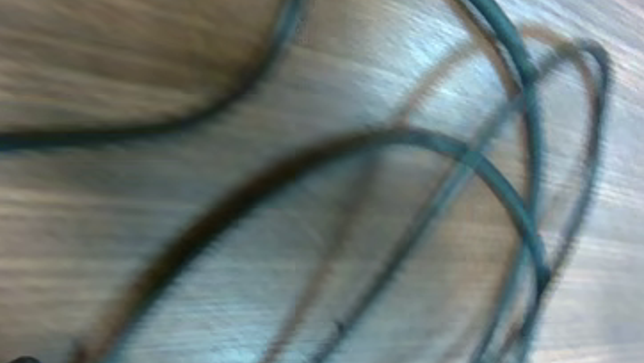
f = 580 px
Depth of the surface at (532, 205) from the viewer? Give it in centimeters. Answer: 18.3 centimeters
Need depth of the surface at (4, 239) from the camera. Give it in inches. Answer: 3.8 inches
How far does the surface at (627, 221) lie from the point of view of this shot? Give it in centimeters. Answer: 22.4 centimeters
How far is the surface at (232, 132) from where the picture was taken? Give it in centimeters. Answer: 11.4 centimeters
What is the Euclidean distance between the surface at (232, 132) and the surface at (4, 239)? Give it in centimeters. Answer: 4.5 centimeters
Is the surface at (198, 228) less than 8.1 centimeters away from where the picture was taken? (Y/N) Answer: N
